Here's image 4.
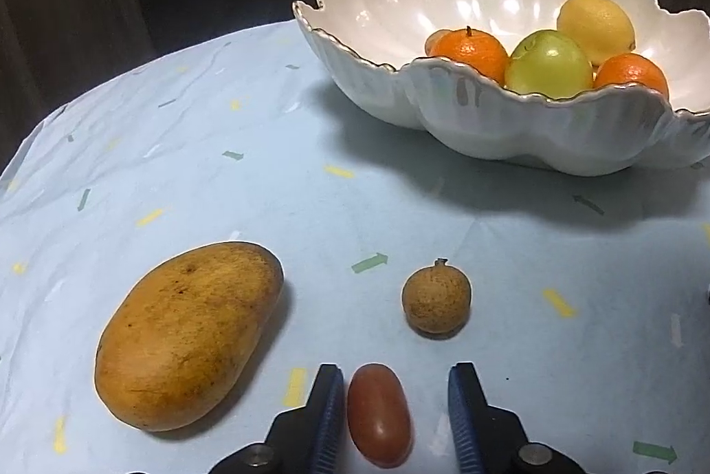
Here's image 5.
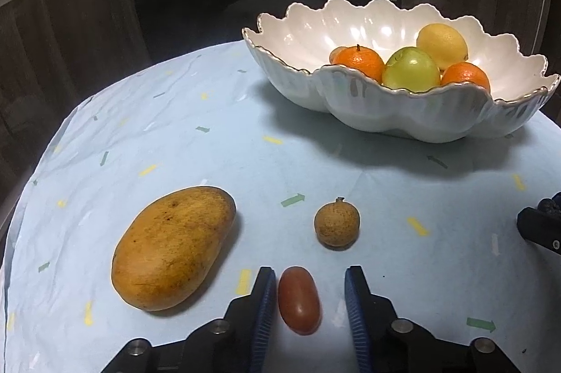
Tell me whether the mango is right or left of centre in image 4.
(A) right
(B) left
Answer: B
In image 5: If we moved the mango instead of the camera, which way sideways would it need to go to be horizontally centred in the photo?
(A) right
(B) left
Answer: A
